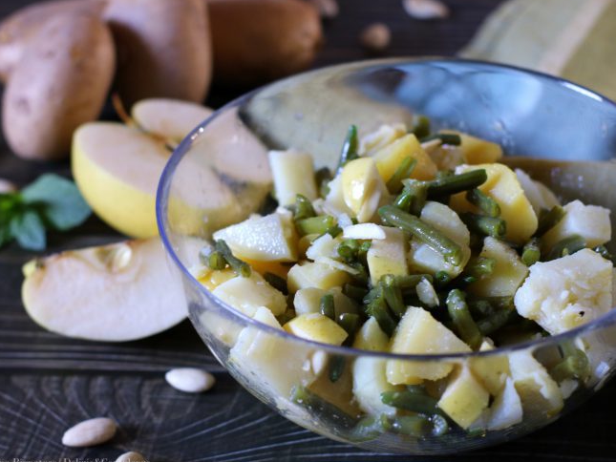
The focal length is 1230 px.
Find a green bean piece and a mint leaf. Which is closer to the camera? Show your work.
Green bean piece: at (421, 232), depth ≈ 45.2 cm
Mint leaf: at (57, 201), depth ≈ 61.7 cm
Depths: 45.2 < 61.7
Closer to the camera: green bean piece
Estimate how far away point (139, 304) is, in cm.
53.3
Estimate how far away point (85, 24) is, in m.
0.64
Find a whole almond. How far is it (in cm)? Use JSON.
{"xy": [90, 432], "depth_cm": 48.4}
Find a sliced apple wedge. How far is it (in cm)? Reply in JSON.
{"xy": [105, 291], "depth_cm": 54.0}
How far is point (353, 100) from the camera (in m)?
0.56
